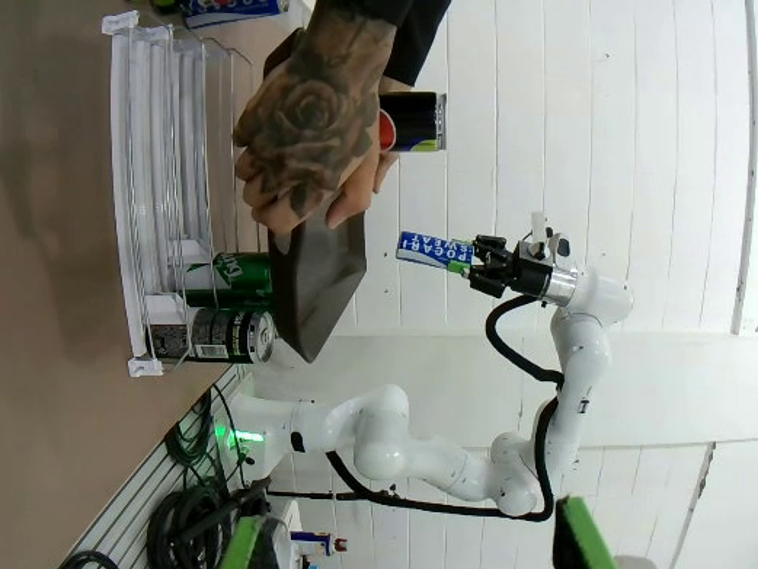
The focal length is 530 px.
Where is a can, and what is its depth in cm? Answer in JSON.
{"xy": [224, 335], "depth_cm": 50.5}
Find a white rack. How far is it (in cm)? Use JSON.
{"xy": [179, 86], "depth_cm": 53.9}
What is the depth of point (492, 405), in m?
2.32
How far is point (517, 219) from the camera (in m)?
2.10
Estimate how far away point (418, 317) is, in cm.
223.2
